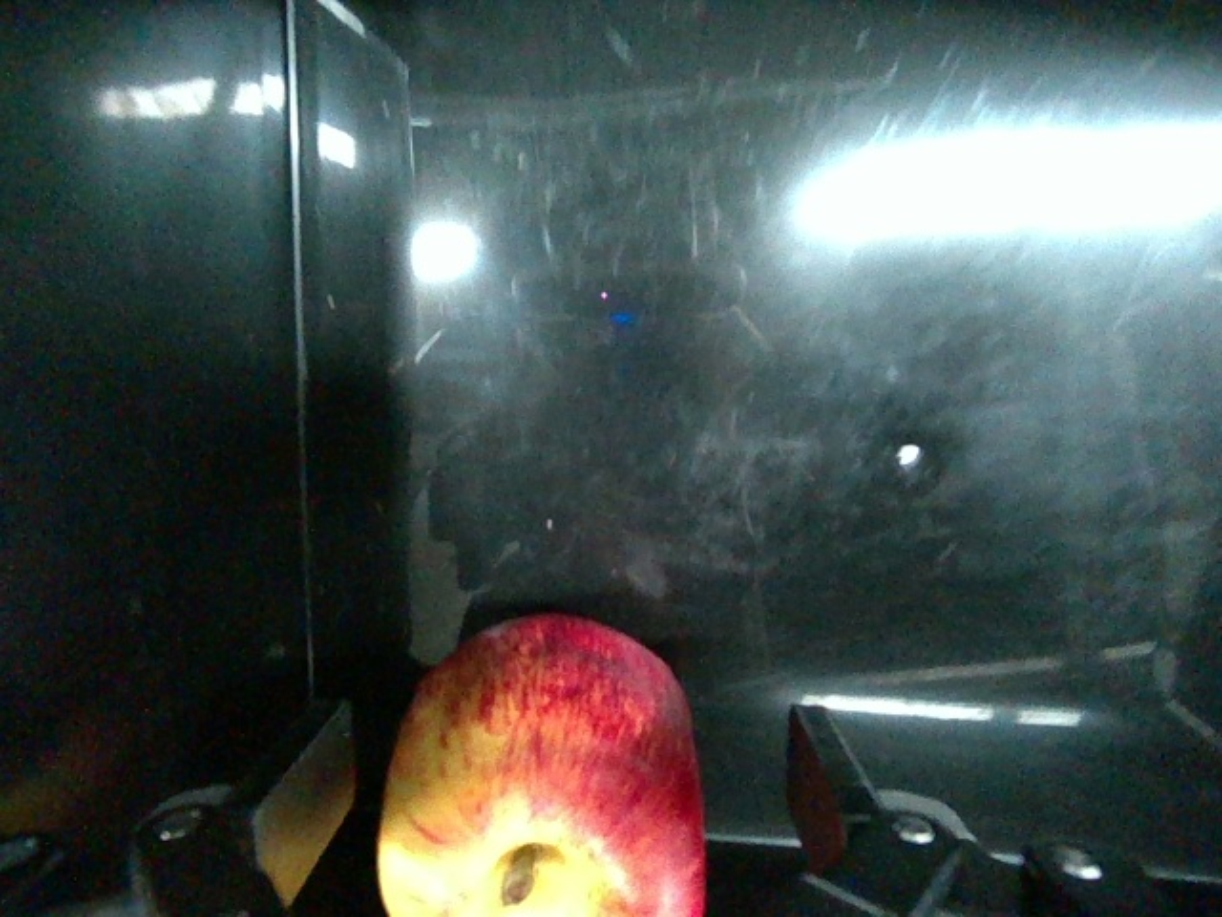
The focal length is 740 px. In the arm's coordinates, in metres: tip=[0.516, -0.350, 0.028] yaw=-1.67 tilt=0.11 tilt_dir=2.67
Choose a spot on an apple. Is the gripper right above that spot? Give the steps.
Apple: pixel (541, 797)
Going straight down, the gripper lands at: (570, 746)
Gap right in the picture ≈ -0.002 m
Gap up in the picture ≈ 0.008 m (as if seen from straight overhead; perspective puts the point's pixel below the landing spot)
Picture right, in the arm's axes = (cos(yaw), sin(yaw)) = (cos(-1.67), sin(-1.67)) = (-0.099, -0.995)
Picture up, in the arm's axes = (-sin(yaw), cos(yaw)) = (0.995, -0.099)
Move = gap right × picture right + gap up × picture up = -0.002 × (-0.099, -0.995) + 0.008 × (0.995, -0.099) = (0.008, 0.001) m
New position = tip + move = (0.516, -0.350) + (0.008, 0.001) = (0.524, -0.349) m
Length of the move = √(0.008² + 0.001²) = 0.008 m
Lined up (within 0.02 m)? 0.008 < 0.02, so yes
